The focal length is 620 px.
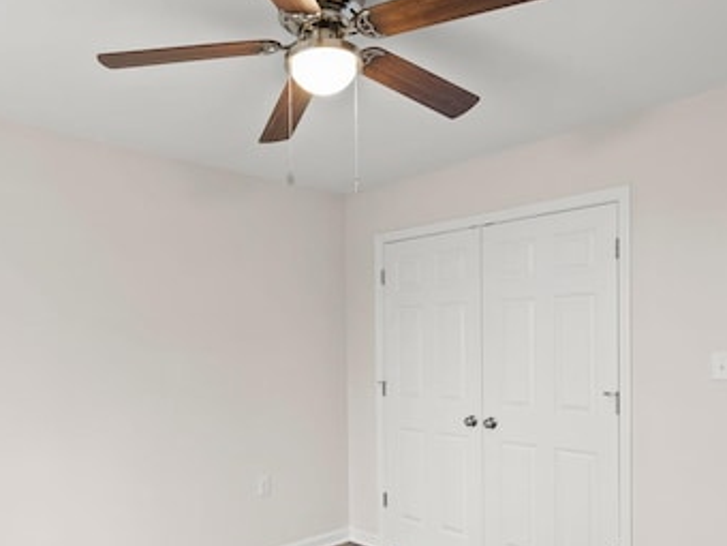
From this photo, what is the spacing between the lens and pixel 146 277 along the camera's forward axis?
10.8 feet

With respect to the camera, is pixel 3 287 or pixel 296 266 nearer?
pixel 3 287

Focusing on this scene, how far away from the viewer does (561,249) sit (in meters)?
3.28

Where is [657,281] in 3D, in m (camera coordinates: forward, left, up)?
(2.90, -1.33, -0.05)

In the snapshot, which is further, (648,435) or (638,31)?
(648,435)

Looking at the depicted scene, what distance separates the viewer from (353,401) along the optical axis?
166 inches

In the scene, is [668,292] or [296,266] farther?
[296,266]

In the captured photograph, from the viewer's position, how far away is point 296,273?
404 cm

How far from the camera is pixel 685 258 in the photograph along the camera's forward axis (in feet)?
9.28

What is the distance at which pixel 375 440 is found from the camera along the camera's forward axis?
4.07 metres

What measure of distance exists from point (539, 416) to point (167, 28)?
8.23 feet

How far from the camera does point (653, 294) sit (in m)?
2.91

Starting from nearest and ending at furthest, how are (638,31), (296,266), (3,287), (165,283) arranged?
1. (638,31)
2. (3,287)
3. (165,283)
4. (296,266)

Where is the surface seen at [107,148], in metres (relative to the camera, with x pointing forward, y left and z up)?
(3.22, 1.32, 0.63)

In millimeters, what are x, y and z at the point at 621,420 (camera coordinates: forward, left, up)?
(2947, -1214, -708)

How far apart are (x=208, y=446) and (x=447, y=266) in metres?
1.77

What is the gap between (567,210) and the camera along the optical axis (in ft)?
10.7

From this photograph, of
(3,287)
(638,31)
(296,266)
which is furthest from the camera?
(296,266)

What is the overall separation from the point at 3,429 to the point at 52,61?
1616 mm

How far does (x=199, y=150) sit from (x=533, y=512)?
8.61 ft

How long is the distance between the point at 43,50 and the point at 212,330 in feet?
5.69

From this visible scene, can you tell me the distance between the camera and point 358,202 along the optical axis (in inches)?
170

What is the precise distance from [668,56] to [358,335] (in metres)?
2.45
